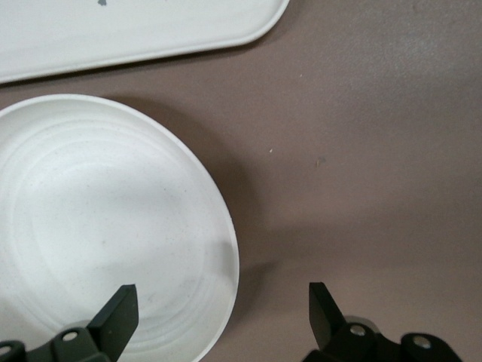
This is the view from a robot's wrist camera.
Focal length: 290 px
I can touch the plate at (111, 205) with my fingertips by moving 79 millimeters left, 40 millimeters up and 40 millimeters forward.
